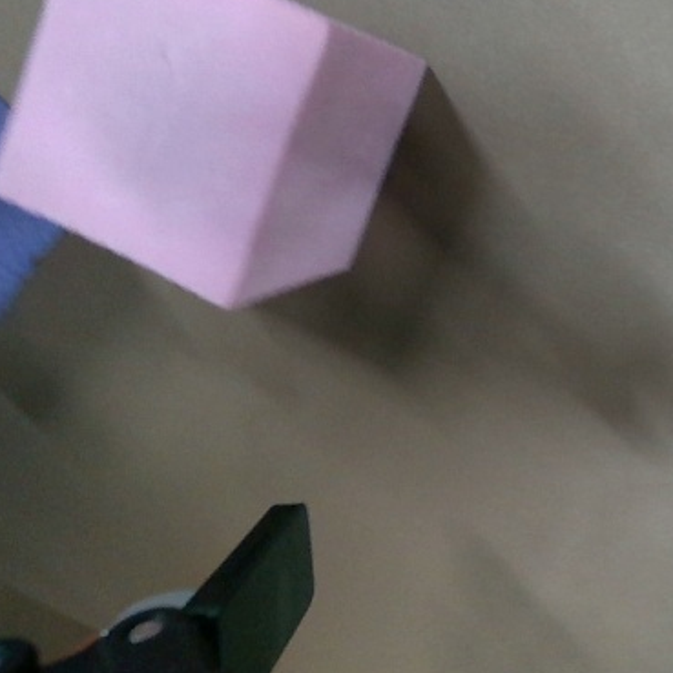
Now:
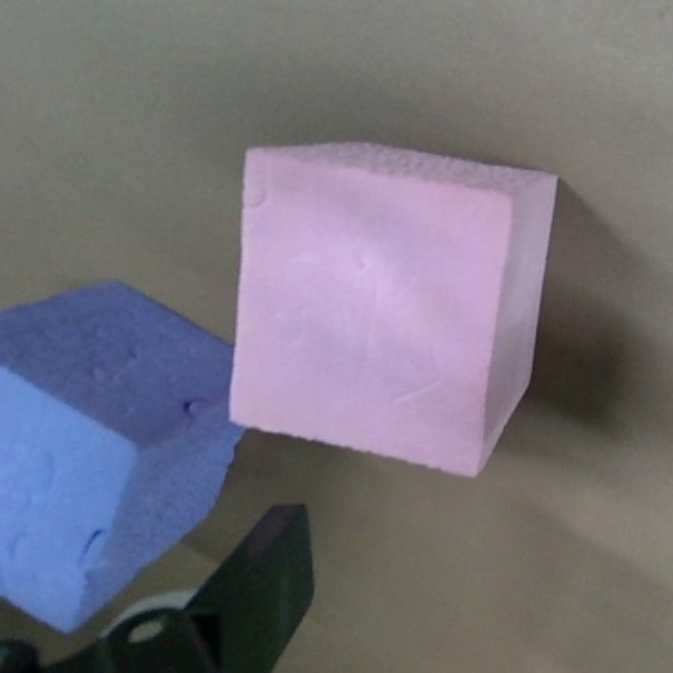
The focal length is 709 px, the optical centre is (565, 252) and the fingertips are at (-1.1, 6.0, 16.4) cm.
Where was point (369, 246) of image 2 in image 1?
[176, 39]
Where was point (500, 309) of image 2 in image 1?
[294, 140]
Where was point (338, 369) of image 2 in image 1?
[114, 161]
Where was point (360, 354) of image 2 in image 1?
[140, 152]
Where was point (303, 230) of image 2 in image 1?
[113, 6]
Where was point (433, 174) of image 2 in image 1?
out of view
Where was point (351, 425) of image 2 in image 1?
[113, 224]
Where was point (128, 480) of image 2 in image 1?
out of view
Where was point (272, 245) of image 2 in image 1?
[77, 12]
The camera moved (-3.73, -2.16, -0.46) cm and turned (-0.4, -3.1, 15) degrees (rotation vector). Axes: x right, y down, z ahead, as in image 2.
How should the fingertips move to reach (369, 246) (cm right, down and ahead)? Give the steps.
Same point in image 1: (176, 39)
Lens distortion: small
With the camera's turn undone = (176, 39) rotated by (0.4, 3.1, -15) degrees = (183, 140)
Parallax in x = 183 - 369 = -186 px
Pixels from centre = 183 - 565 = -382 px
Depth = (focal length * move right - pixels from centre * move ahead) / parallax = (709 * (-3.73) - (-382) * (-0.46)) / (-186) = (-2644.57 - 175.72) / (-186) = -2820.29 / (-186) = 15.2 cm
Right of the camera = (x - centre x) * depth / focal length = (369 - 565) * 15.2 / 709 = -4.2 cm
Down from the camera = (y - centre y) * depth / focal length = (246 - 252) * 15.2 / 709 = -0.1 cm
From the fingertips = (right, down, depth) - fingertips = (-4.2, -0.1, 15.2) - (-1.1, 6.0, 16.4) = (-3.1, -6.1, -1.2) cm
If I closed now, would that point be between the fingertips? no
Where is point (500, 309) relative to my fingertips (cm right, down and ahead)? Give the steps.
Same point in image 1: (294, 140)
Lens distortion: small
With the camera's turn undone = (294, 140) rotated by (0.4, 3.1, -15) degrees = (317, 205)
Parallax in x = 317 - 500 = -183 px
Pixels from centre = 317 - 565 = -248 px
Depth = (focal length * move right - pixels from centre * move ahead) / parallax = (709 * (-3.73) - (-248) * (-0.46)) / (-183) = (-2644.57 - 114.08) / (-183) = -2758.65 / (-183) = 15.1 cm
Right of the camera = (x - centre x) * depth / focal length = (500 - 565) * 15.1 / 709 = -1.4 cm
Down from the camera = (y - centre y) * depth / focal length = (309 - 252) * 15.1 / 709 = 1.2 cm
From the fingertips = (right, down, depth) - fingertips = (-1.4, 1.2, 15.1) - (-1.1, 6.0, 16.4) = (-0.3, -4.8, -1.3) cm
If I closed now, would that point be between the fingertips? no
